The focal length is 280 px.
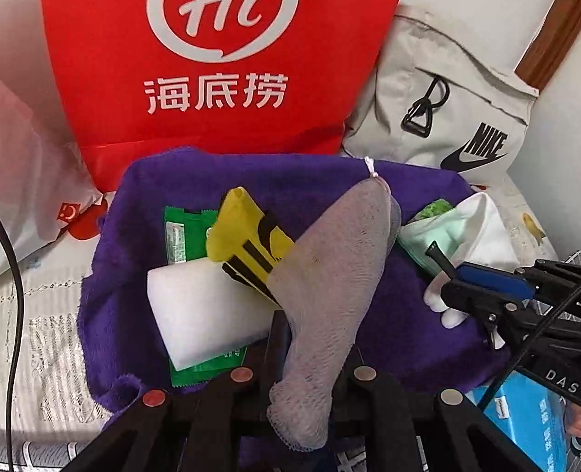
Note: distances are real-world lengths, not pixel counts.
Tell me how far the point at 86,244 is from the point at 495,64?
0.48m

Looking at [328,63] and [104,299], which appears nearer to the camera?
[104,299]

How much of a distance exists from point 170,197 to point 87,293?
0.10m

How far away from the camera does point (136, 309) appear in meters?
0.15

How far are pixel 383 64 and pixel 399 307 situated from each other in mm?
216

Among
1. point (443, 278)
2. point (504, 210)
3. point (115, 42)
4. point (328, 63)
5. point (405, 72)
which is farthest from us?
point (504, 210)

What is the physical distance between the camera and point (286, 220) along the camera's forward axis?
23.0 centimetres

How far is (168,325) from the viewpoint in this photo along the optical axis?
0.406ft

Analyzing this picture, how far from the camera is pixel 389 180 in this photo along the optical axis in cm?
26.1

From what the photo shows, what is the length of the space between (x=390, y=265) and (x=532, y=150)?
55.9cm

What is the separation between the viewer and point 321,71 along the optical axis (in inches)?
6.76

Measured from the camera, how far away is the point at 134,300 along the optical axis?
0.15 m

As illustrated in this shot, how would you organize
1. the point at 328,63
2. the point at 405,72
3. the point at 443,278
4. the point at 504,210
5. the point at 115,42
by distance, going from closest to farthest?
the point at 115,42 → the point at 328,63 → the point at 443,278 → the point at 405,72 → the point at 504,210

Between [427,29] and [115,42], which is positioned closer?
[115,42]

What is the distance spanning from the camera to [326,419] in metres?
0.06

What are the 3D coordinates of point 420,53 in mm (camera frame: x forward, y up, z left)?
(200, 170, -117)

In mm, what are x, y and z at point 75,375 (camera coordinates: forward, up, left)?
(133, -92, 148)

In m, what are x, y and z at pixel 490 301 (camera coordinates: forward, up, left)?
(0.132, -0.037, -0.116)

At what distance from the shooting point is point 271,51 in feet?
0.49

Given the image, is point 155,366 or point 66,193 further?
point 66,193

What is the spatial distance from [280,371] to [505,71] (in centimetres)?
42.1

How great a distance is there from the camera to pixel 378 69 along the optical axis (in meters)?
0.22

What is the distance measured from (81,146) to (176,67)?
102mm
